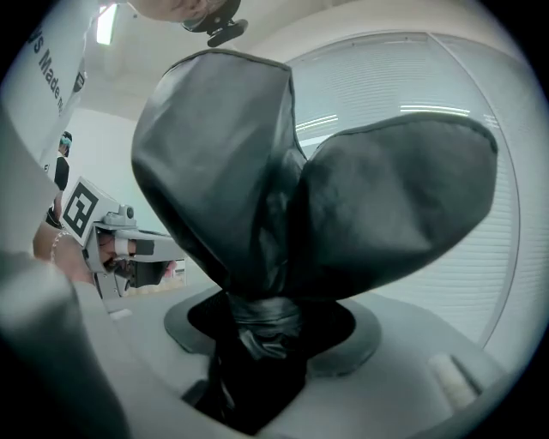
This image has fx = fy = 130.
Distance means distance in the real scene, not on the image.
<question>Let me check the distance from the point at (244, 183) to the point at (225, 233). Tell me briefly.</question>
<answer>Approximately 2.9 cm.</answer>
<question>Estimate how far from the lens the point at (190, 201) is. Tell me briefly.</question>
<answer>5.5 cm.</answer>
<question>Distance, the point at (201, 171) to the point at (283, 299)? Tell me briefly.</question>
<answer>Roughly 9.2 cm.</answer>
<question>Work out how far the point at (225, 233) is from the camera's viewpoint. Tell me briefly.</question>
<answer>About 6.5 cm.</answer>
